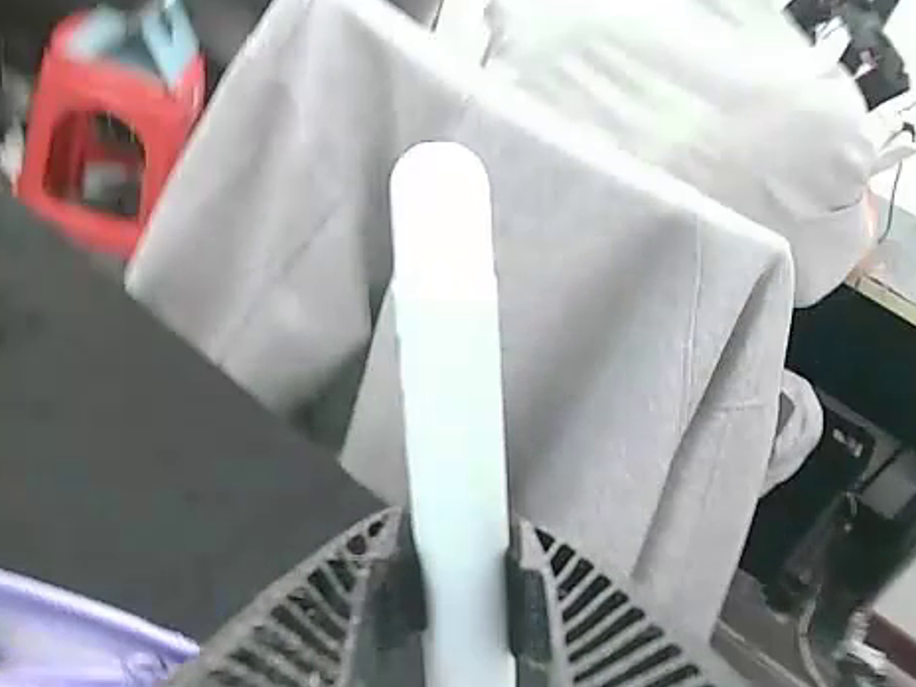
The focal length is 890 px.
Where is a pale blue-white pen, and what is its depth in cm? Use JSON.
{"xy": [455, 435], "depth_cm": 12.6}
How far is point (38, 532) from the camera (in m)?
0.51
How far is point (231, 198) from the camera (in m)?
0.77
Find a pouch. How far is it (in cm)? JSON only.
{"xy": [18, 642], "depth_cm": 27.6}
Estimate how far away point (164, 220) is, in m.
0.78
